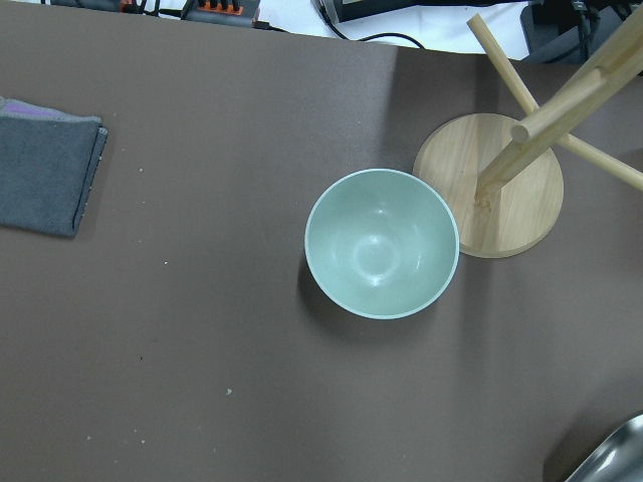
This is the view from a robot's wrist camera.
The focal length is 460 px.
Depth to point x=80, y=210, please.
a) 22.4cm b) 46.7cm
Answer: b)
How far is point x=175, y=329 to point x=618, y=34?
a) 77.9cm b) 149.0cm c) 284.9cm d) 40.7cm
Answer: d)
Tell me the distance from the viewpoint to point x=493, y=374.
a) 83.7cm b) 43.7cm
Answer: b)
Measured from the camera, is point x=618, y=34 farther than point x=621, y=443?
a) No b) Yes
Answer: a)
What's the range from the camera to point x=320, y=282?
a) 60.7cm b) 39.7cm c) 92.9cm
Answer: b)
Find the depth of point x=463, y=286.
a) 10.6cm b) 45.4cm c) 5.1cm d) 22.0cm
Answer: b)
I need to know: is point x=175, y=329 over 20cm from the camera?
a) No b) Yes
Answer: b)
